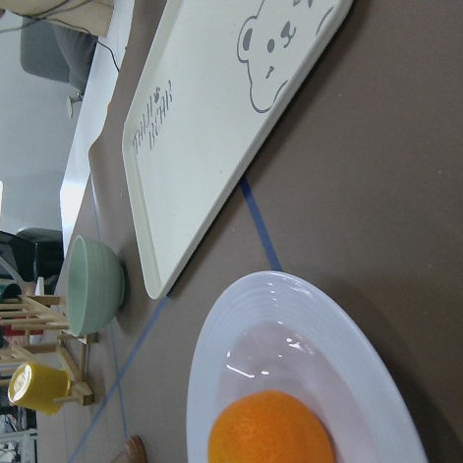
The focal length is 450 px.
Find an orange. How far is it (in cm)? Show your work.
Pixel: (267, 432)
Edges: (211, 431), (325, 431)
Size in the image = 325 - 211 = 114 px
Physical size ~ 6.2 cm
Distance from the camera = focal length * physical size / size in the image = 450 * 6.2 / 114 = 24.5 cm
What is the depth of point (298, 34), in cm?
30.3
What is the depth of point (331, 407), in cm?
24.2
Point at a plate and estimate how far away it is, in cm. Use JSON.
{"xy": [274, 333], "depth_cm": 26.8}
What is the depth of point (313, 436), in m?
0.237
